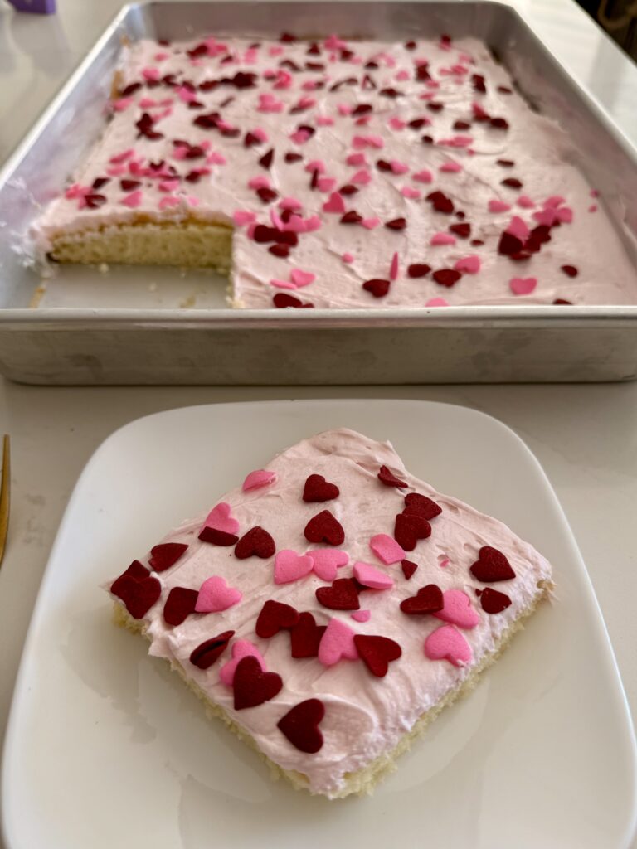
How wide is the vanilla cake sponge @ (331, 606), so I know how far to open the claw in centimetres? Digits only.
8.3
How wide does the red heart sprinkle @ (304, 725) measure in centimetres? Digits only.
1.1
